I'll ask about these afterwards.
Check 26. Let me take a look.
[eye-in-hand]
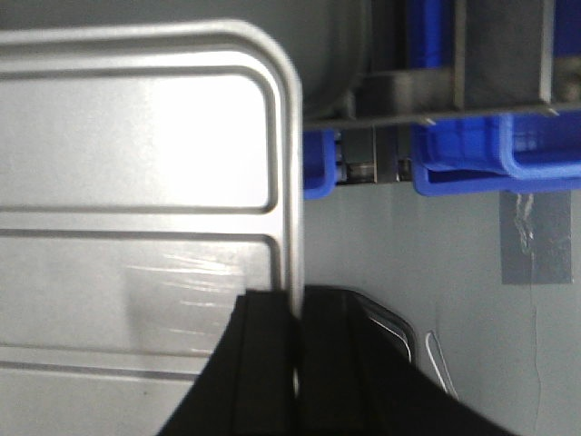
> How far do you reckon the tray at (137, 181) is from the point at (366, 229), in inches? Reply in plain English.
About 35.4 inches, straight-line.
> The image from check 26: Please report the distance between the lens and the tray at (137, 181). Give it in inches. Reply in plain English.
5.1 inches from the camera.
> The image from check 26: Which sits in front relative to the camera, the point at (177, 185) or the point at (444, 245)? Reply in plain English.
the point at (177, 185)
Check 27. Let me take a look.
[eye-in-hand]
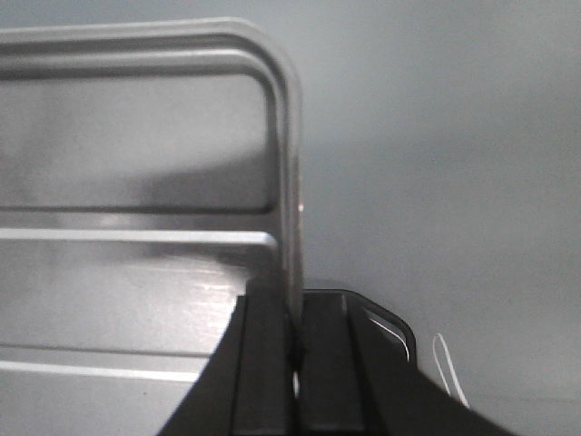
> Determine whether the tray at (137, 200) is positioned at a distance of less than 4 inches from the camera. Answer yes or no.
no
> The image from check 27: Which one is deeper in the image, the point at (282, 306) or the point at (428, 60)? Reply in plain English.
Farther: the point at (428, 60)
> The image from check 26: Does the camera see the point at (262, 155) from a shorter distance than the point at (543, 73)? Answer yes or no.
yes
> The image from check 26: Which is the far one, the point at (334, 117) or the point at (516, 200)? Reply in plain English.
The point at (516, 200).
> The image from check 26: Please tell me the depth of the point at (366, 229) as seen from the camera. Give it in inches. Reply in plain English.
The point at (366, 229) sits about 39.4 inches away.
